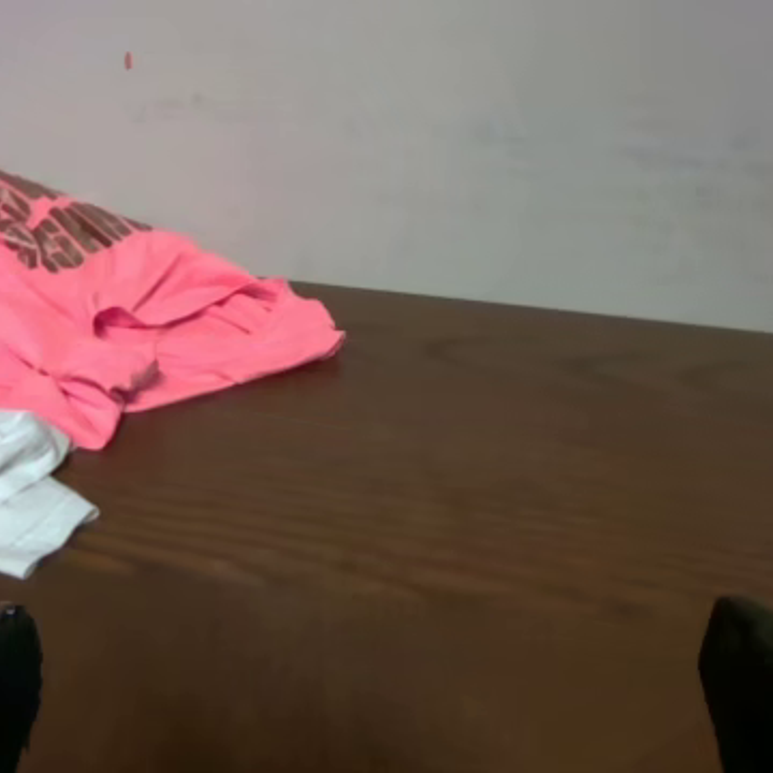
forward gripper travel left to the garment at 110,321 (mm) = 370
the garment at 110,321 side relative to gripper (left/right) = left
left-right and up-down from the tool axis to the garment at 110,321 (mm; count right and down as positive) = (-167, 94)
